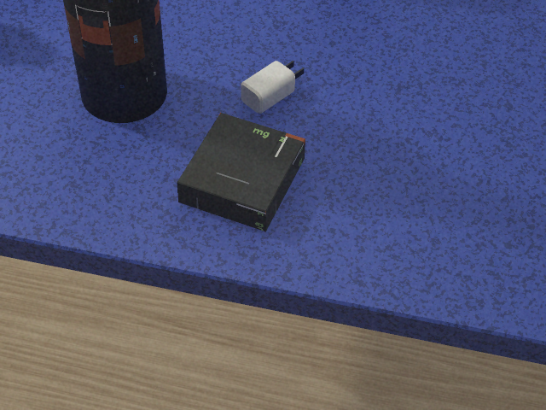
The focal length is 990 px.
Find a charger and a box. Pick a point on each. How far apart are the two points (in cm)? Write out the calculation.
Charger: at (269, 85), depth ≈ 84.8 cm
Box: at (241, 171), depth ≈ 78.4 cm
Difference in the image plane ≈ 7.9 cm
Depth difference = 84.8 - 78.4 = 6.4 cm
Distance = sqrt(difference in the image plane^2 + depth difference^2) = sqrt(7.9^2 + 6.4^2) = 10.2 cm
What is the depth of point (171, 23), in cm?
93.5
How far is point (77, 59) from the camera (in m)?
0.816
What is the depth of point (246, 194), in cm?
76.9
